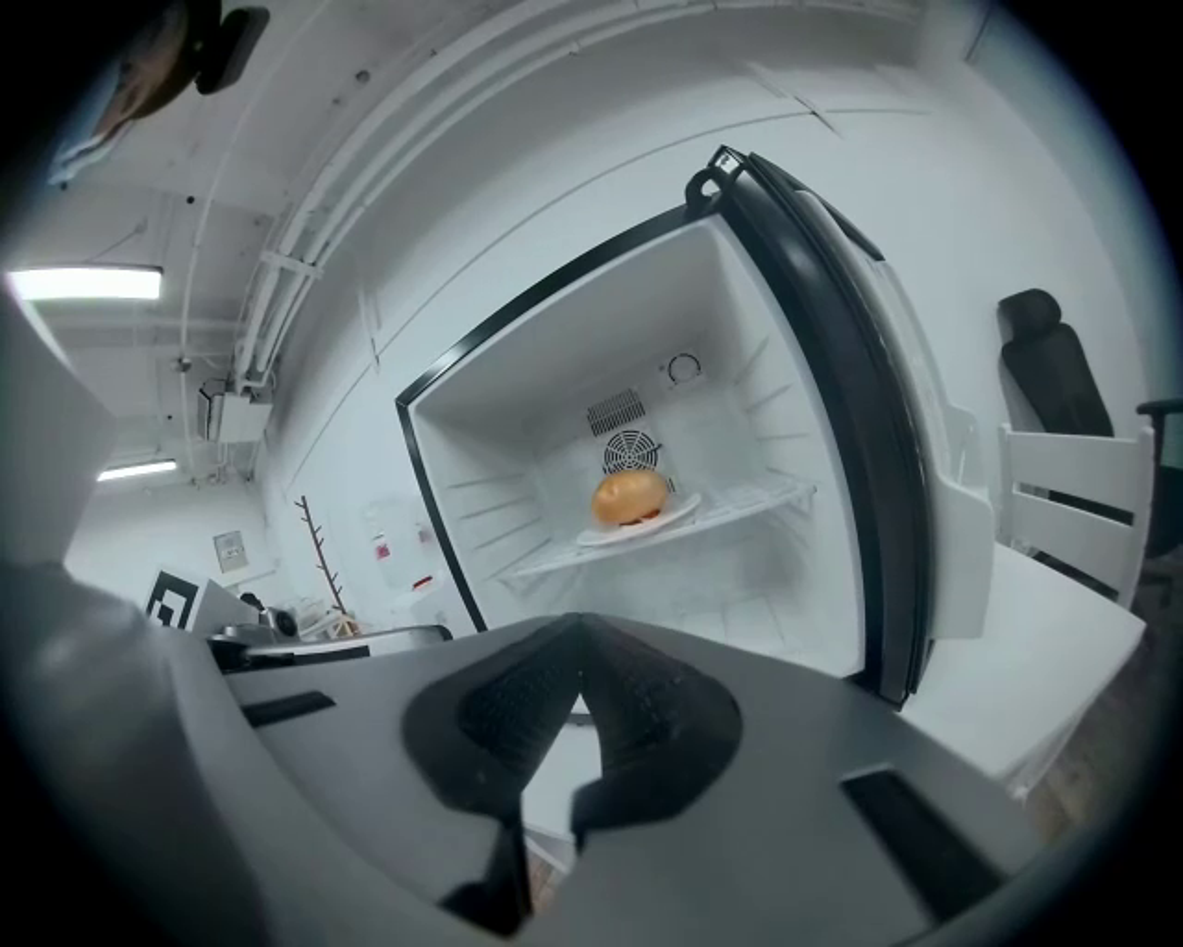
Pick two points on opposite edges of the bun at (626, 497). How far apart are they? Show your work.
Actual size ≈ 7.9 cm
Endpoints: (594, 497), (666, 497)
Size in the image = 666 − 594 = 72 px
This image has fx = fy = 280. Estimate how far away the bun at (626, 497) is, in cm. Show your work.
Distance from the camera = focal length × actual size / size in the image = 280 × 7.9 / 72 = 30.7 cm
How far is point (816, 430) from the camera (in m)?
0.17
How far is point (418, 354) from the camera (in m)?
1.14
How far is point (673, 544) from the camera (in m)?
0.41
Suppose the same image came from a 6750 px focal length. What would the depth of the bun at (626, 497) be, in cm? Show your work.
Distance from the camera = focal length × actual size / size in the image = 6750 × 7.9 / 72 = 740.6 cm
